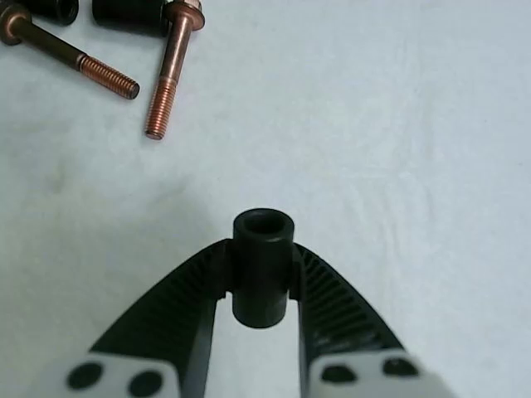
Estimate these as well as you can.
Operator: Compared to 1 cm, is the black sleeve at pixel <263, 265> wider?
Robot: Yes
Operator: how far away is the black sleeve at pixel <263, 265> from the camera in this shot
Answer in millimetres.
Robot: Approximately 120 mm
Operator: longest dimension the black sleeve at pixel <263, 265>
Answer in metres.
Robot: Approximately 0.043 m
